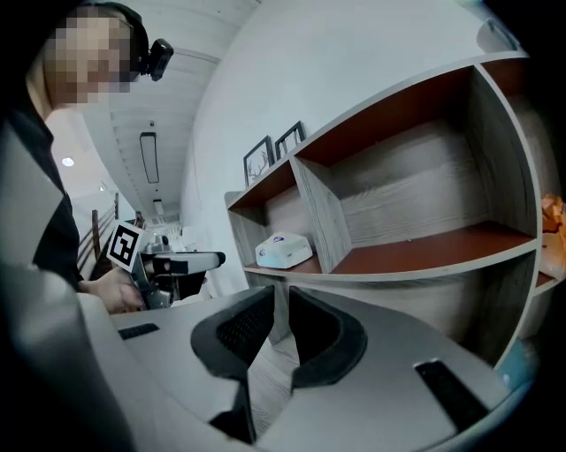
- Camera-to-pack @ (285, 252) range? Use centimeters. Leave out the unit.
= 29.2
- Depth reading at the spot at pixel (372, 119)? Use centimeters. Leave out the unit.
= 14.0
- Is the spot at pixel (225, 129) more in the foreground than the spot at pixel (234, 218)? Return a boolean.
= False
- Camera distance of the spot at pixel (167, 189)? Use centimeters. Leave out the unit.
= 261.7
- Could you estimate how far the spot at pixel (368, 289) is from the camera? Use centimeters. Leave out the unit.
= 27.1
- depth check: the spot at pixel (233, 109) vs the spot at pixel (190, 216), which is farther
= spot at pixel (190, 216)
- Work out how far the pack @ (285, 252) is from the spot at pixel (167, 189). Use centimeters. Leave out the unit.
= 376.8
